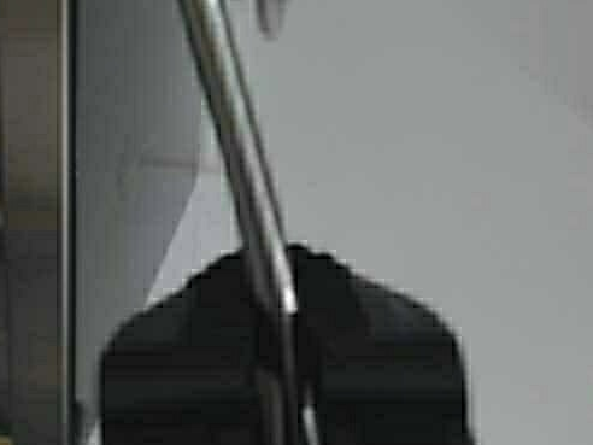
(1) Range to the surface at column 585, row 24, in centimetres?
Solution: About 88.6 cm.
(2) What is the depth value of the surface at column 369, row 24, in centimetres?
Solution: Somewhere near 90.6 cm.
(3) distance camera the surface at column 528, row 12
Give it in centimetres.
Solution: It's about 88.5 cm away.
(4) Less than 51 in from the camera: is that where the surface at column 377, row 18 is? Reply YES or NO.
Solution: YES
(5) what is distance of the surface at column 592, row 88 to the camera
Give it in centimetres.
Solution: Roughly 92.0 cm from the viewpoint.
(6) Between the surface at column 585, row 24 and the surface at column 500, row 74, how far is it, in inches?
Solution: It's about 4.2 in.
